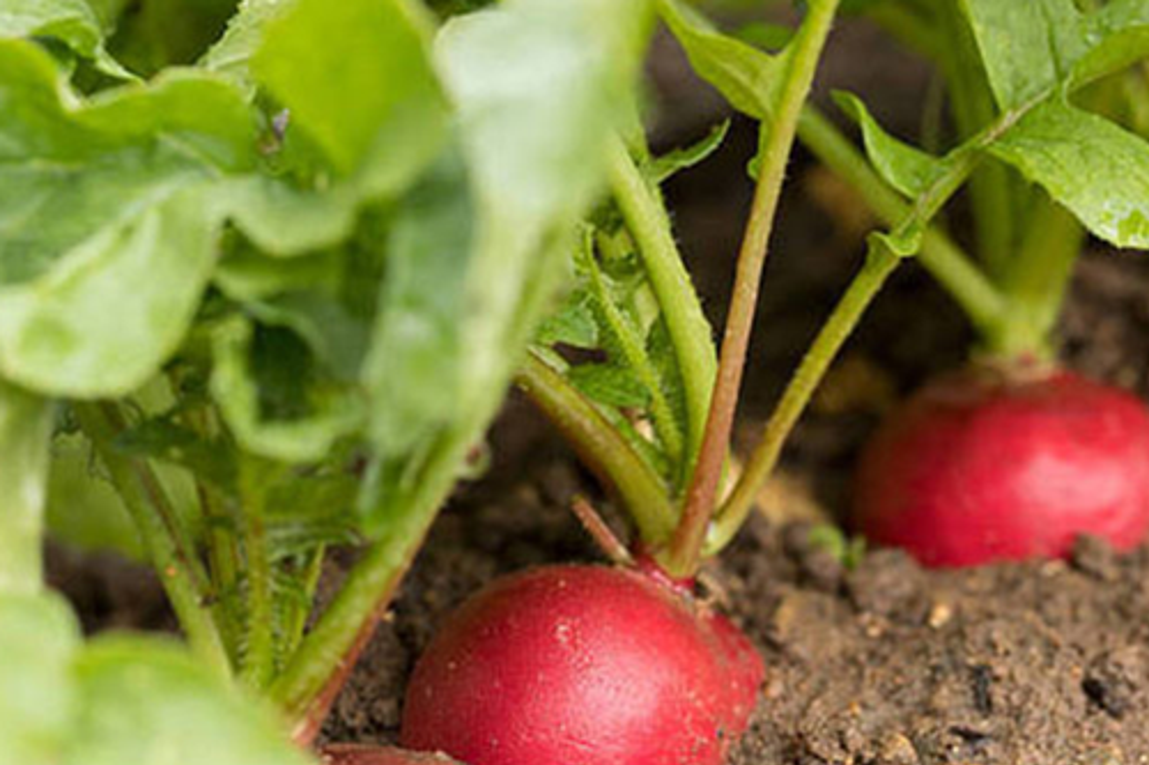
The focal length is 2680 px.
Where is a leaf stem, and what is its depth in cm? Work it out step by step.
Location: (835, 341)
Edges: (711, 538), (982, 138)
Size in the image = sqrt((982 - 711)^2 + (538 - 138)^2) = 483 px
Real size ≈ 4.6 cm
Depth = focal length * real size / size in the image = 2680 * 4.6 / 483 = 25.5 cm
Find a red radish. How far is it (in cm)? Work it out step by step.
Location: (587, 694)
Edges: (407, 694), (752, 699)
Size in the image = sqrt((752 - 407)^2 + (699 - 694)^2) = 345 px
Real size ≈ 3.1 cm
Depth = focal length * real size / size in the image = 2680 * 3.1 / 345 = 24.1 cm
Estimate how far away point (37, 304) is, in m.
0.201
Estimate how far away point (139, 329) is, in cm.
20.2
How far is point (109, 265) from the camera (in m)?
0.205
